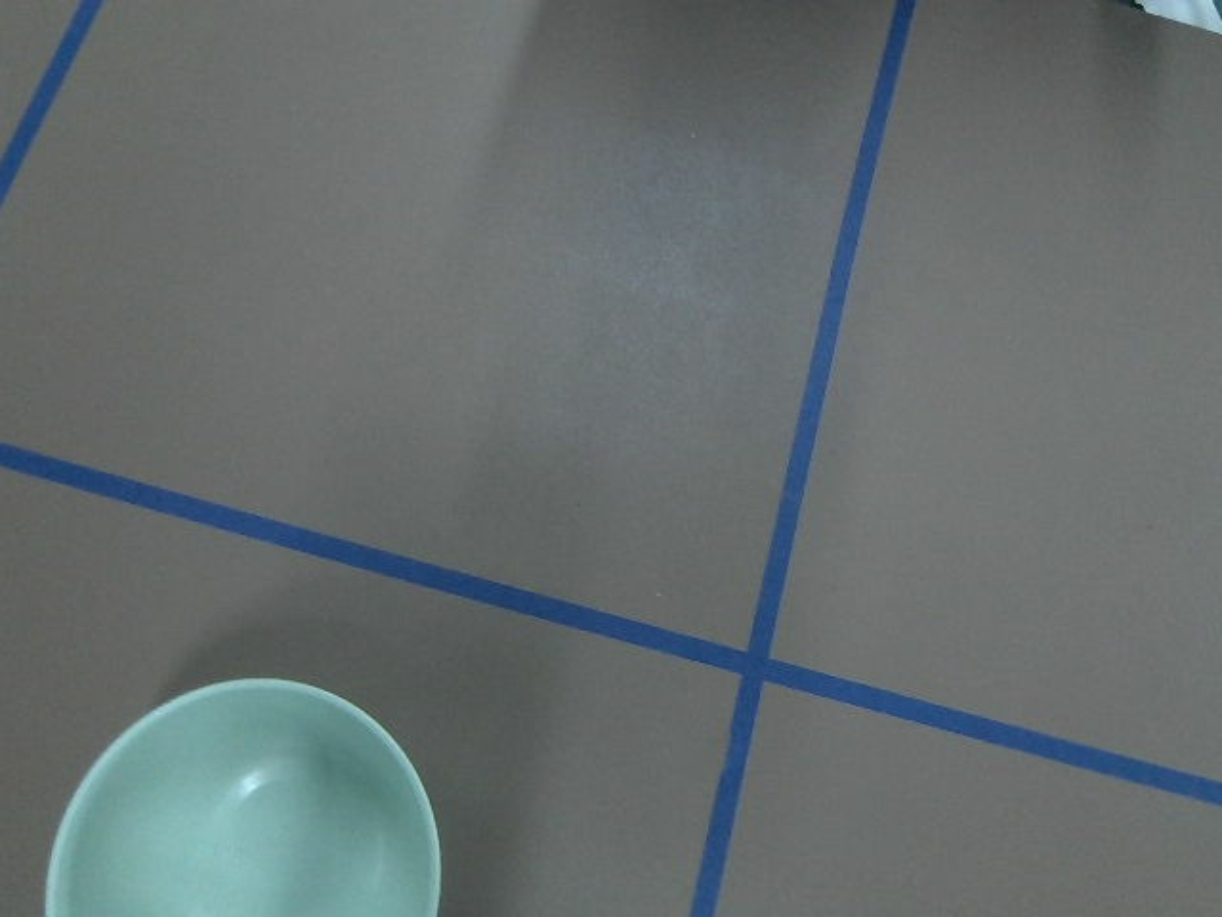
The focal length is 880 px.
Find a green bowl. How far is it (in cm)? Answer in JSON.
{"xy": [256, 797], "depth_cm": 36.3}
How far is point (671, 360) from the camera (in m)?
0.42
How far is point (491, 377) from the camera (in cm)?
41.3
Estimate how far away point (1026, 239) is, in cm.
45.0
